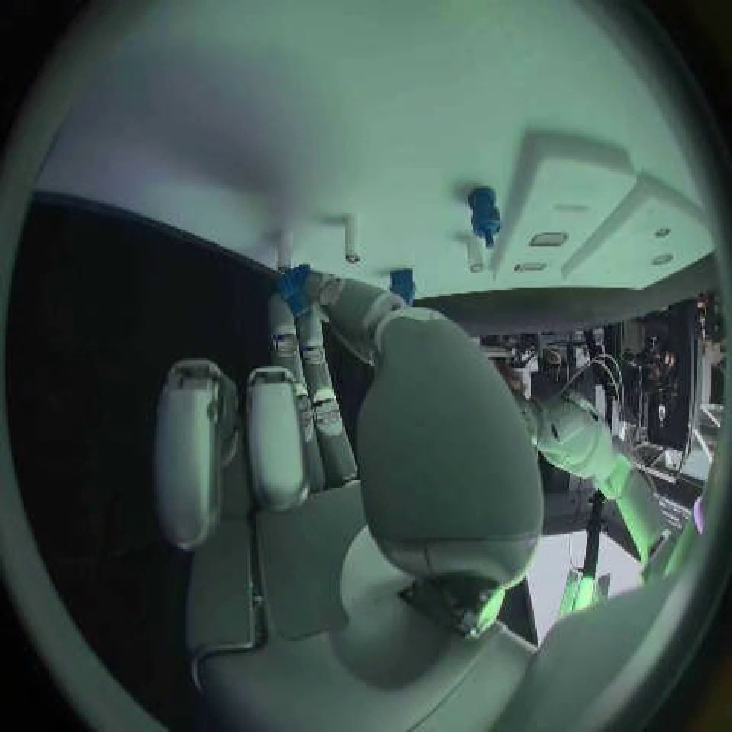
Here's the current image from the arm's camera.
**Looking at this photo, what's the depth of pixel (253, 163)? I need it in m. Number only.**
0.060

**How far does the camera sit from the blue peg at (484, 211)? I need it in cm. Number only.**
7.5

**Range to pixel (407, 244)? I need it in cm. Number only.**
12.6

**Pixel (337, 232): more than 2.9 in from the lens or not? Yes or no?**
yes

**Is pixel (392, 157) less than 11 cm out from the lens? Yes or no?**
yes

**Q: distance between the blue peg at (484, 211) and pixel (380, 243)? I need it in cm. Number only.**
6.7

